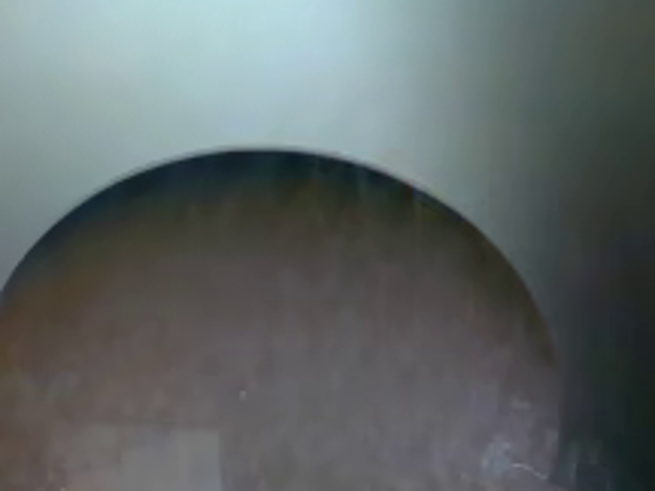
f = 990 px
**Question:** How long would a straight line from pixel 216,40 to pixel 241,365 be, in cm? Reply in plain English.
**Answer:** Taking depth into account, pixel 216,40 and pixel 241,365 are 2.8 centimeters apart.

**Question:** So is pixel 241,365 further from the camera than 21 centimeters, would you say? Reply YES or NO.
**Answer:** NO

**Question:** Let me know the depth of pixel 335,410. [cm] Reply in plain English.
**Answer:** The depth at pixel 335,410 is 8.7 centimeters.

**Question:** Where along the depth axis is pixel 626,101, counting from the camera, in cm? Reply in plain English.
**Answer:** Seen from the camera, pixel 626,101 lies at a depth of 7.9 centimeters.

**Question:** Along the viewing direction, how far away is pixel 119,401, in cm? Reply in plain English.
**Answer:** The camera is separated from pixel 119,401 by 8.6 centimeters.

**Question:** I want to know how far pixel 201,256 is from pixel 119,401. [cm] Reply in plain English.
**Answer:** Straight-line distance, pixel 201,256 to pixel 119,401: 1.5 centimeters.

